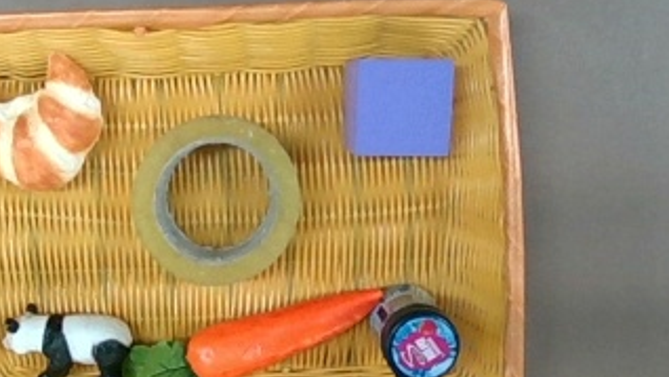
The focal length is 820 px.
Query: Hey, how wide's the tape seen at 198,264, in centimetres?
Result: 11.0
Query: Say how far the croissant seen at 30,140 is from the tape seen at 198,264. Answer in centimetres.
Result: 13.6
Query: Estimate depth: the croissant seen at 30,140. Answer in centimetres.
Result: 52.8
